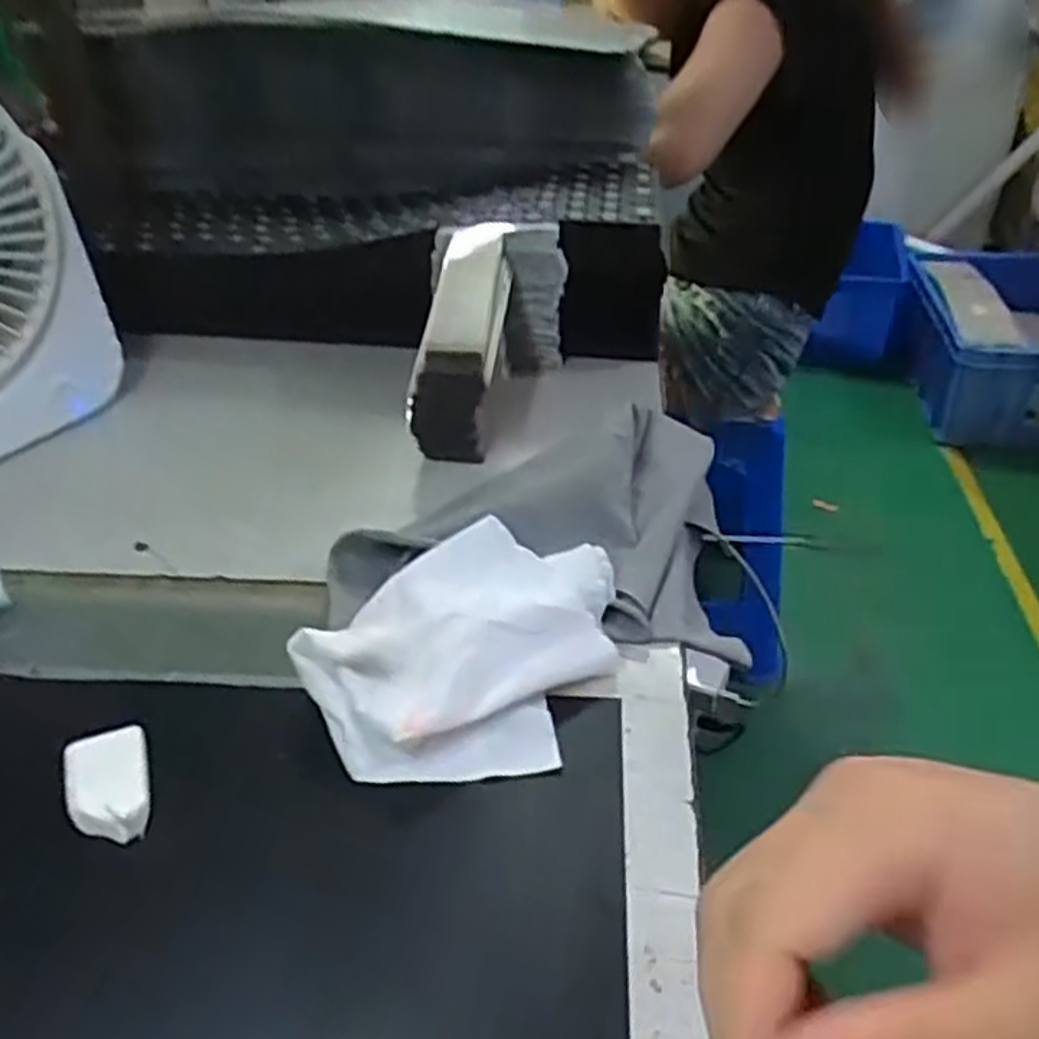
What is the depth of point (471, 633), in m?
0.330
